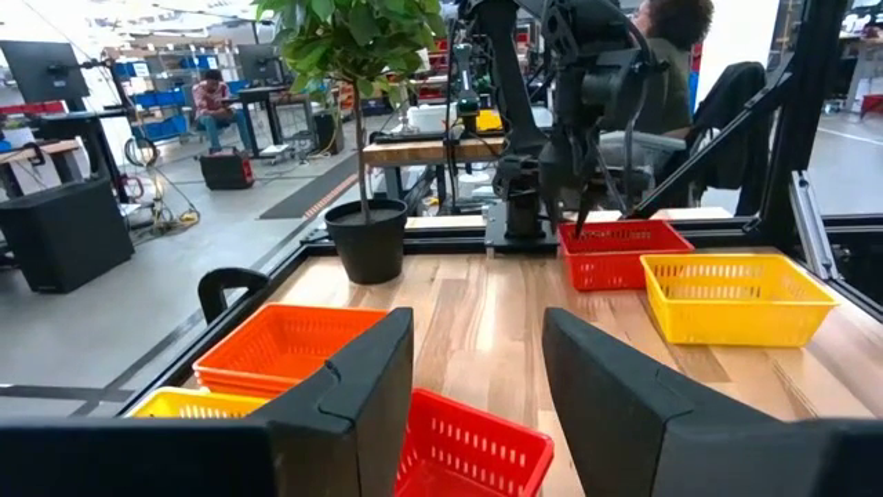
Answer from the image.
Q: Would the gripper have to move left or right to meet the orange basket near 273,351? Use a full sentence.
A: To center on the orange basket near 273,351, the arm must translate left.
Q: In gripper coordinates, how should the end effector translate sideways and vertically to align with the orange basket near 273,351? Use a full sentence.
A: The in-plane displacement from the gripper axis to the orange basket near 273,351 amounts to 18.8 cm left and 19.8 cm down.
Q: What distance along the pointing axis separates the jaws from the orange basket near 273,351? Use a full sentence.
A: The fingertips would come level with the orange basket near 273,351 after a forward move of 30.1 cm.
